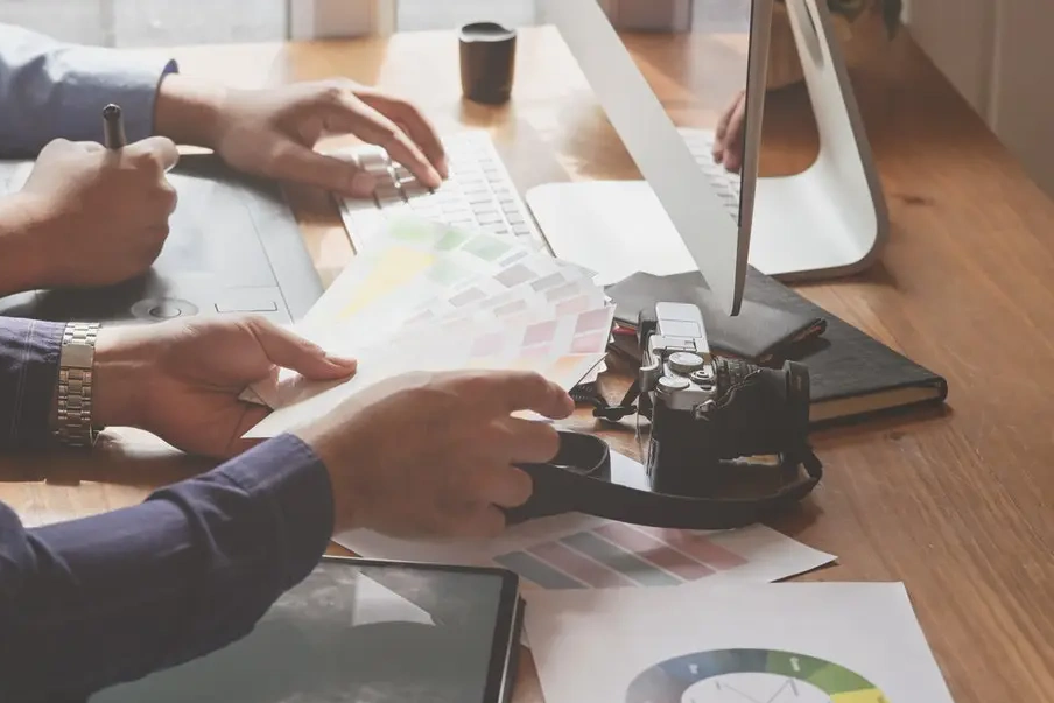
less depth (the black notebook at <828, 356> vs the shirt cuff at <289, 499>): the shirt cuff
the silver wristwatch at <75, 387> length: 0.07 metres
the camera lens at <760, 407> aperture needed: 0.05 metres
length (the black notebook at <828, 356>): 0.19 metres
